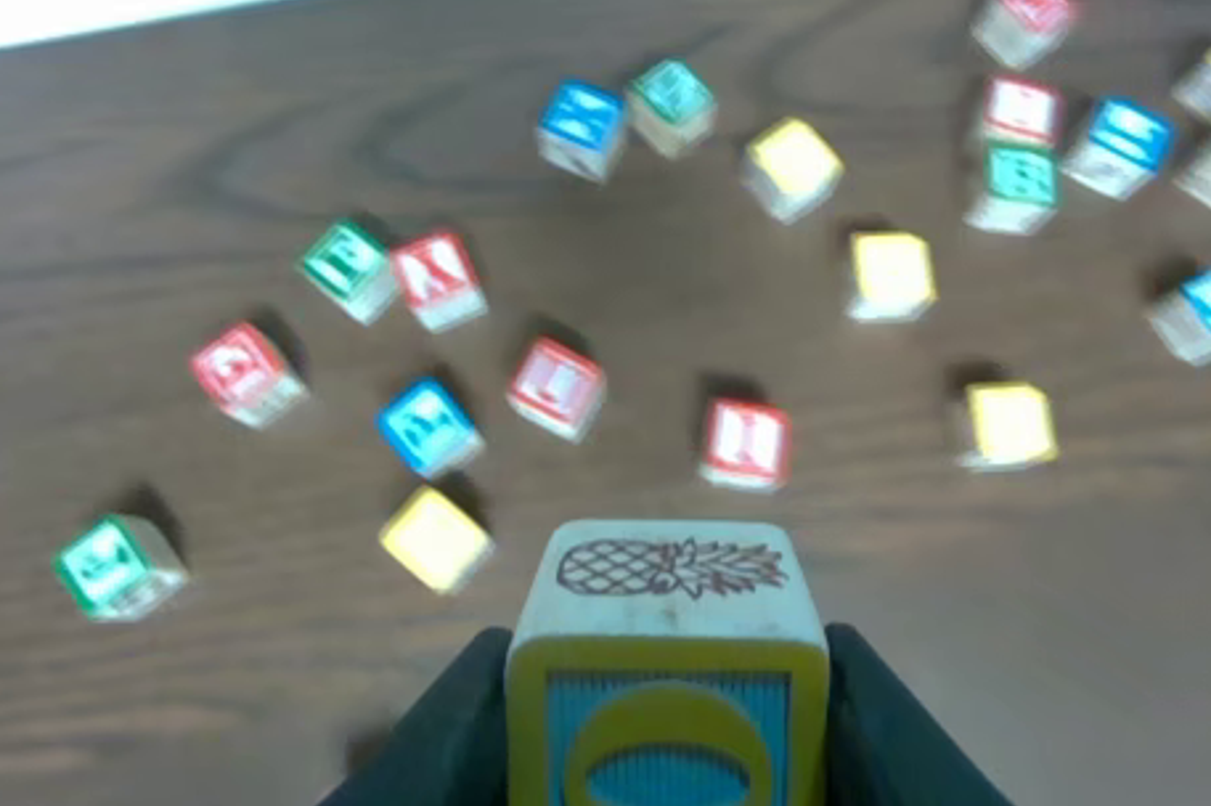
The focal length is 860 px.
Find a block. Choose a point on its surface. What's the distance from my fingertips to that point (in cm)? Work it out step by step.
Where the fingertips would meet: at (641, 677), depth: about 9.5 cm
Block: at (435, 539), depth: about 35.2 cm
Ahead = object depth - fingertip depth = 35.2 - 9.5 = 25.7 cm
Right of the fingertips: about -8.7 cm
Down from the fingertips: about 3.5 cm
Straight-line distance = sqrt(ahead^2 + right^2 + down^2) = sqrt(25.7^2 + (-8.7)^2 + 3.5^2) = 27.4 cm
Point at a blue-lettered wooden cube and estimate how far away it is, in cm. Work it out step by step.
Position in the image: (671, 672)
Edge pixels: (504, 684), (828, 684)
Size in pixels = 828 - 504 = 324 px
Physical size: about 2.9 cm
Depth = focal length * physical size / size in pixels = 860 * 2.9 / 324 = 7.7 cm
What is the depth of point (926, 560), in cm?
38.7
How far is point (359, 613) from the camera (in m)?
0.372
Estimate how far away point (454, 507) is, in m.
0.364
